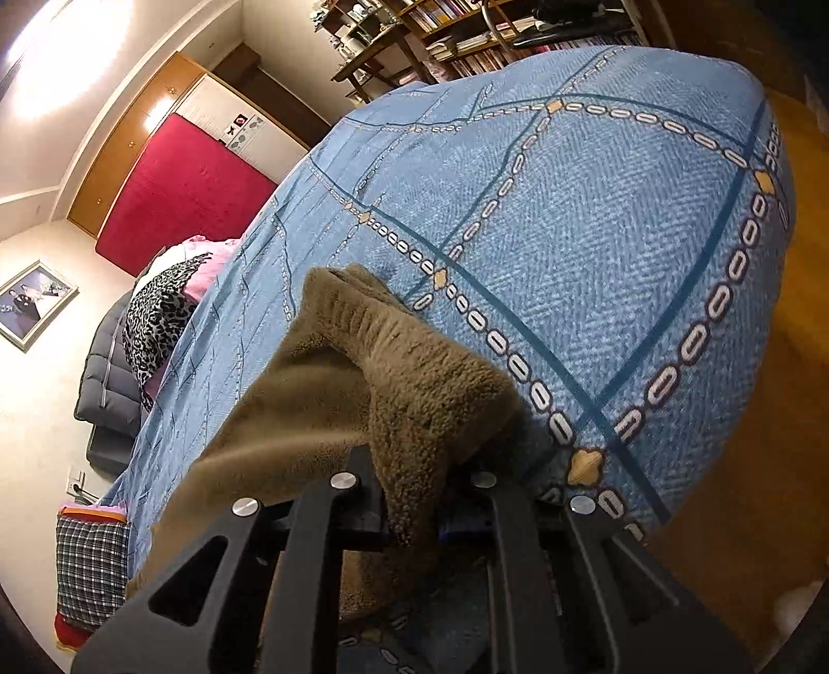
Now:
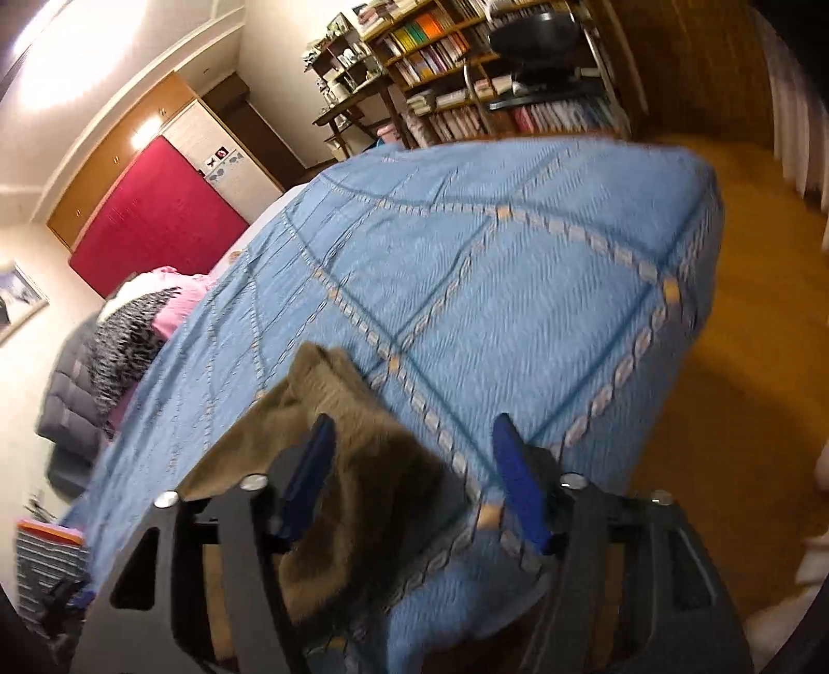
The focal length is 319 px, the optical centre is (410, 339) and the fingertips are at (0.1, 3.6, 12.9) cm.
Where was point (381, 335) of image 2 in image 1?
[423, 248]
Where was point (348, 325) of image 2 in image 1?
[383, 245]
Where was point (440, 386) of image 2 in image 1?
[504, 296]
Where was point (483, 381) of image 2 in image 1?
[561, 284]
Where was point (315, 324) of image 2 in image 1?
[347, 251]
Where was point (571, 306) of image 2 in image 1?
[658, 188]
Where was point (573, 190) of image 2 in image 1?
[630, 80]
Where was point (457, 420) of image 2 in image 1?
[532, 336]
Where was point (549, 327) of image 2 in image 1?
[637, 213]
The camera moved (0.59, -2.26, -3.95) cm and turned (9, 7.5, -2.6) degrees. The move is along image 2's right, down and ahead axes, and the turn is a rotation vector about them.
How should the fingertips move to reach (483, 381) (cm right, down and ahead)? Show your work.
In image 1: (561, 284)
Lens distortion: too large to triangulate
Depth ≈ 16.0 cm
Right of the camera = (x − centre x) × depth / focal length = (483 − 410) × 16.0 / 319 = 3.7 cm
Down from the camera = (y − centre y) × depth / focal length = (381 − 339) × 16.0 / 319 = 2.1 cm
From the fingertips = (right, down, depth) − fingertips = (3.7, 2.1, 16.0) − (0.1, 3.6, 12.9) = (3.6, -1.5, 3.1) cm
Would closing now pinch that exact spot? no
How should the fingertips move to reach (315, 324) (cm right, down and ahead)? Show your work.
In image 1: (347, 251)
Lens distortion: too large to triangulate
Depth ≈ 30.7 cm
Right of the camera ≈ -9.4 cm
Down from the camera ≈ -1.5 cm
From the fingertips = (right, down, depth) − fingertips = (-9.4, -1.5, 30.7) − (0.1, 3.6, 12.9) = (-9.5, -5.1, 17.8) cm
Would closing now pinch that exact spot? no
